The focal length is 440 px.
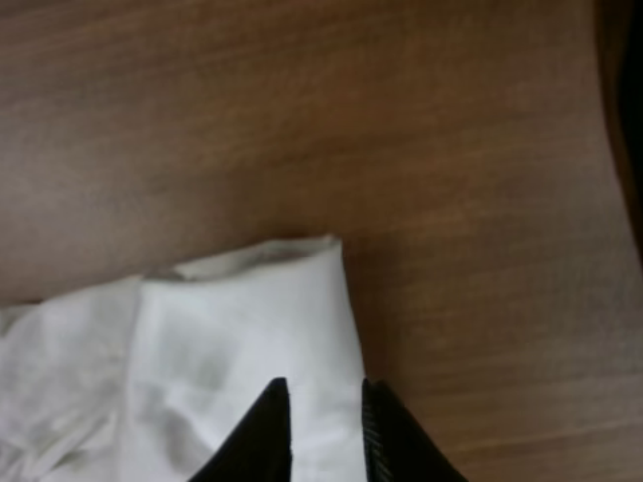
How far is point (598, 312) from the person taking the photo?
22.1 centimetres

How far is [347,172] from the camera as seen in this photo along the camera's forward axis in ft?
0.720

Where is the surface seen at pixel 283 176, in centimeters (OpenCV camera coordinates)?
(-1.9, -3.3, 22.2)

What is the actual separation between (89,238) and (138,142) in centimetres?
5.8

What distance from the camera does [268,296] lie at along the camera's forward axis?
0.207m

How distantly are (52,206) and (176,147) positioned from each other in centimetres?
7.4

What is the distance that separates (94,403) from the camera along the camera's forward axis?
247mm

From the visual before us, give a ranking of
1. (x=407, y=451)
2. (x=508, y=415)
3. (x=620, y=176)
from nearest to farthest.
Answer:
(x=407, y=451), (x=620, y=176), (x=508, y=415)

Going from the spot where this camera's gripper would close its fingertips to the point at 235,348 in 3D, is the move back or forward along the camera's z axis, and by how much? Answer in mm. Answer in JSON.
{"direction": "forward", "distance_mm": 118}

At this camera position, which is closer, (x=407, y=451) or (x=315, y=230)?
(x=407, y=451)

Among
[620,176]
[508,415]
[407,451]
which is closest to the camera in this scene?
[407,451]

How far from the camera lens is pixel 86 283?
0.237m

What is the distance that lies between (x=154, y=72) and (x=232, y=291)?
11.6 cm

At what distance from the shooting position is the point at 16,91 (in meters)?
0.225

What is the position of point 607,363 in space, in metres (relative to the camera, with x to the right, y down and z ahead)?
(0.152, 0.065, 0.224)

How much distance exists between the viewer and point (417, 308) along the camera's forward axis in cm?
22.7

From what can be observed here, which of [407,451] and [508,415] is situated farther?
[508,415]

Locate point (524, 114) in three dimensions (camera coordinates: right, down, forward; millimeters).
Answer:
(100, -62, 210)

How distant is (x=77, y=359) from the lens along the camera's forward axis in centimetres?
24.4

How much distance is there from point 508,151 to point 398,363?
0.123 meters

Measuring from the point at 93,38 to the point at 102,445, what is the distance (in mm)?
220

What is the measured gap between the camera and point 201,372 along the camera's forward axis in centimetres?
21.6

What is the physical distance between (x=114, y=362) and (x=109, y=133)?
12.3 centimetres

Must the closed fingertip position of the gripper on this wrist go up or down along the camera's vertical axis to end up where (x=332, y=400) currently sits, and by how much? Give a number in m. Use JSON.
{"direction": "down", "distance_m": 0.043}

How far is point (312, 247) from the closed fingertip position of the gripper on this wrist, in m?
0.135

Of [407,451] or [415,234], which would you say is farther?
[415,234]

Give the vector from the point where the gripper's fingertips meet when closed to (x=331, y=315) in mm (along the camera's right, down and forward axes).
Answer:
(2, 1, 112)
